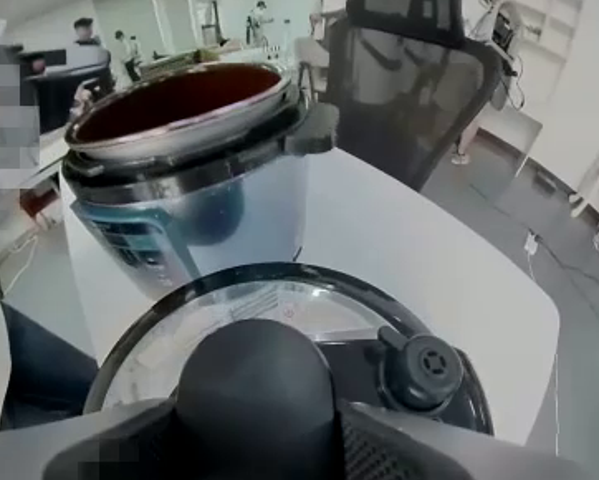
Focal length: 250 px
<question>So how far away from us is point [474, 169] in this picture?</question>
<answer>228.6 centimeters.</answer>
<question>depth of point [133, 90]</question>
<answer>22.7 centimeters.</answer>
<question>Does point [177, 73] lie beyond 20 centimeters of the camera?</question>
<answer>Yes.</answer>
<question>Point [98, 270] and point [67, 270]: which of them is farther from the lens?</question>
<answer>Point [67, 270].</answer>
